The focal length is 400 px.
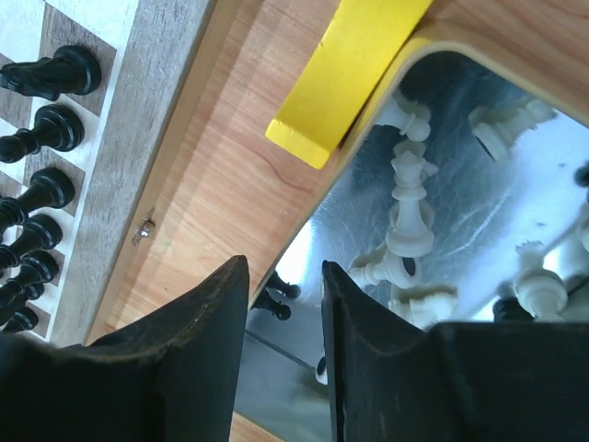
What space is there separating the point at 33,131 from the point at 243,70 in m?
0.085

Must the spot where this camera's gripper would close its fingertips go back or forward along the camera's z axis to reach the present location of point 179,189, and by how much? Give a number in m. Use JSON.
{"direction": "forward", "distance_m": 0.051}

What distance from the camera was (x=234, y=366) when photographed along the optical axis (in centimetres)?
12.1

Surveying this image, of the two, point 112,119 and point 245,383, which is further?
point 245,383

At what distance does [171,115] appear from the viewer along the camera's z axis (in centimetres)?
15.4

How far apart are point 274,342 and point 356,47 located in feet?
0.563

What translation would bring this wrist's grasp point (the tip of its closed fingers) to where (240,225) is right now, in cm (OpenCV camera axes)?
(-2.3, -1.5, 5.2)

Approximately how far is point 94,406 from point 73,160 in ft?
0.518

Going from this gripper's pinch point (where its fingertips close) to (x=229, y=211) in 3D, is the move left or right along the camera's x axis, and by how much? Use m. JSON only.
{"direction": "left", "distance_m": 0.028}

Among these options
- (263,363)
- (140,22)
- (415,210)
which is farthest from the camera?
(263,363)

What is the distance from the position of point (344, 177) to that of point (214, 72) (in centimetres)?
7.0

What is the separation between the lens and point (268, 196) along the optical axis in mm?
187

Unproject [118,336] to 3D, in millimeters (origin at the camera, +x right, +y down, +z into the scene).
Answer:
(-36, 23, 80)

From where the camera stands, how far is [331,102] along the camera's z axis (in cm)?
13.9

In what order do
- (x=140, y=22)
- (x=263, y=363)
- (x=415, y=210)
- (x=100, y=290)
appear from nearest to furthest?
(x=140, y=22), (x=415, y=210), (x=100, y=290), (x=263, y=363)

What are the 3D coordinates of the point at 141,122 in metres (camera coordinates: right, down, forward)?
(-0.061, -0.039, 0.157)

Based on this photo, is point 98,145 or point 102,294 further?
point 102,294

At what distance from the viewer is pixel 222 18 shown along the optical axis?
140 mm

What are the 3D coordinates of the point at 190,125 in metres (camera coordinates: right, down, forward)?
(-0.047, -0.043, 0.180)

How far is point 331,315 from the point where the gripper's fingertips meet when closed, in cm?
4.7

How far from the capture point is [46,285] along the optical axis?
0.767 ft

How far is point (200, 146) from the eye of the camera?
7.24 inches

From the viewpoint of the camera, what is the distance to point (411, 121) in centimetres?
14.2

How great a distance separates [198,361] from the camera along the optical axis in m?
0.080

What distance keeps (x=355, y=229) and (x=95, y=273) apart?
0.466 feet

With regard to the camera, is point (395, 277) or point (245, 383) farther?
point (245, 383)

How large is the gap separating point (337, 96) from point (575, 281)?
0.126 m
